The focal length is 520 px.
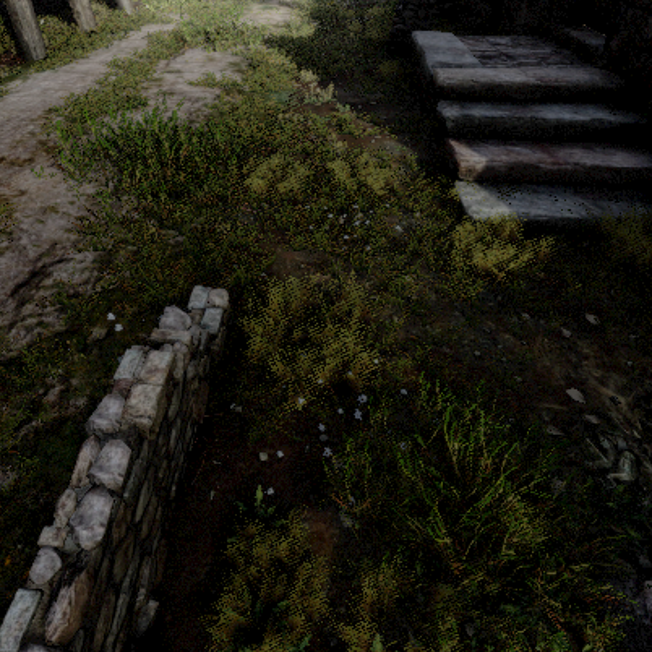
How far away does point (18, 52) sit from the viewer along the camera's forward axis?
9350mm

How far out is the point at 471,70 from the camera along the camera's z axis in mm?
6691

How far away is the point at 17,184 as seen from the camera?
17.2 ft

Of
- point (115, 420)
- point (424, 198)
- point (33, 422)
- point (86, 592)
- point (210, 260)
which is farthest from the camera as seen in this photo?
point (424, 198)

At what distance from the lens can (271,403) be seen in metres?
3.61

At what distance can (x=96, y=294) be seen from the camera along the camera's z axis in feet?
13.5

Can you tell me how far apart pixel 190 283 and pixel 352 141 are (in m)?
3.40

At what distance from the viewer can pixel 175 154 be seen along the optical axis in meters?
5.49

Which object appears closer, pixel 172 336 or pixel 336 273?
pixel 172 336

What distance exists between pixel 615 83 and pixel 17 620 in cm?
774

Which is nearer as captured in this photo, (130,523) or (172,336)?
(130,523)

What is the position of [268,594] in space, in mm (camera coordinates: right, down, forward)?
(-294, 1297, 2745)

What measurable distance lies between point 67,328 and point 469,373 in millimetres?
3008

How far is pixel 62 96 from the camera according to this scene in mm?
7017

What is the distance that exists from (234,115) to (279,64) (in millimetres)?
2352

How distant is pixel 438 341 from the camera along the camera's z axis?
4163 mm

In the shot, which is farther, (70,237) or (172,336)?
(70,237)

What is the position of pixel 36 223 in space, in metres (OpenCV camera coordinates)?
(-2.80, -1.01, 4.75)

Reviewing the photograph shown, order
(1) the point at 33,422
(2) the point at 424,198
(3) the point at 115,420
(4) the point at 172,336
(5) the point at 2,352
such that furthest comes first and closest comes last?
(2) the point at 424,198, (5) the point at 2,352, (1) the point at 33,422, (4) the point at 172,336, (3) the point at 115,420

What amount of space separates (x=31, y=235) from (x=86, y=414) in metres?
2.21

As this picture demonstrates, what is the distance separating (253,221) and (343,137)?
237 cm

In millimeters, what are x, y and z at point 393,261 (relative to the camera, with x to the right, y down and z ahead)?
(599, -607, 4691)

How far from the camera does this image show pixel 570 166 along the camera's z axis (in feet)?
18.4
